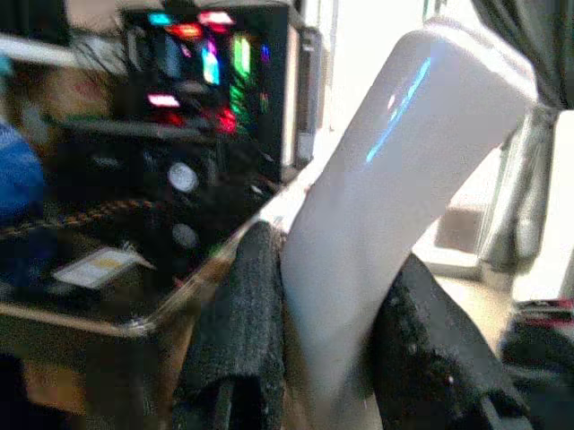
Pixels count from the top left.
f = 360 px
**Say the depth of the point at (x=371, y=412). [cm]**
7.7

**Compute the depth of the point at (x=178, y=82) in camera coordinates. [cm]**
87.7

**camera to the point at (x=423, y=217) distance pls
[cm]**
6.4

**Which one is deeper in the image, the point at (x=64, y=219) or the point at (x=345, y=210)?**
point at (x=64, y=219)

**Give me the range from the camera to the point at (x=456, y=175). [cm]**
6.3

